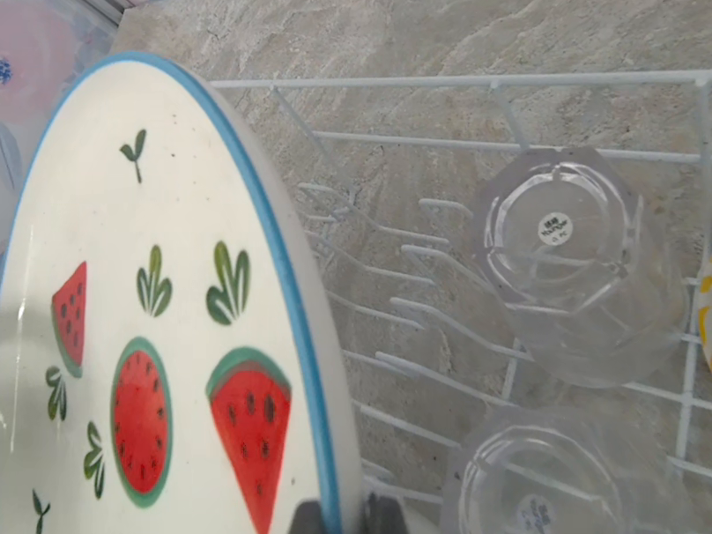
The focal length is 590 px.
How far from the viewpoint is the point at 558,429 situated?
214 mm

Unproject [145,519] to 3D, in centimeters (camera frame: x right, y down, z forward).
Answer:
(-5.4, 5.9, 15.9)

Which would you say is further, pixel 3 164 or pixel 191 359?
pixel 3 164

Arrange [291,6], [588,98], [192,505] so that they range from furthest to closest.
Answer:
[291,6], [588,98], [192,505]

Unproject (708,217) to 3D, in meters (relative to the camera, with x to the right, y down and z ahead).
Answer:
(0.175, -0.024, 0.298)

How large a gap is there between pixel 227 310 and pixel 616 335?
17.2 centimetres

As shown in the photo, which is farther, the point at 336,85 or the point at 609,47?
the point at 336,85

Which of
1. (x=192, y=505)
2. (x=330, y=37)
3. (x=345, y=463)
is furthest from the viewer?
(x=330, y=37)

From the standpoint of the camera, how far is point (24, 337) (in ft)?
0.721

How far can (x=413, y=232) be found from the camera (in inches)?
15.57

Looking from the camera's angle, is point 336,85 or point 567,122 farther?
point 336,85

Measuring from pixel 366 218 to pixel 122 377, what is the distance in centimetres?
26.7

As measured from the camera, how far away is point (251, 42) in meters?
0.558

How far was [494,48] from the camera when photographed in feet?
1.341

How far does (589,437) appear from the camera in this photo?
0.687ft

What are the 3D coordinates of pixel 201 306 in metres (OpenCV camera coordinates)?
(-0.037, 0.008, 0.141)

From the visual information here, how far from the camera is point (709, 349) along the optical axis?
0.265 m

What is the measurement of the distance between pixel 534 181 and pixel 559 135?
0.463ft

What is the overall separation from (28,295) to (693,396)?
0.278 m

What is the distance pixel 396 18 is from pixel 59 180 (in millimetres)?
345

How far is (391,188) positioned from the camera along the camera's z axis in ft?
1.386

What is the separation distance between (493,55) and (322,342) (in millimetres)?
360

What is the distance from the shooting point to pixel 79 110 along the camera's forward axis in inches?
6.97
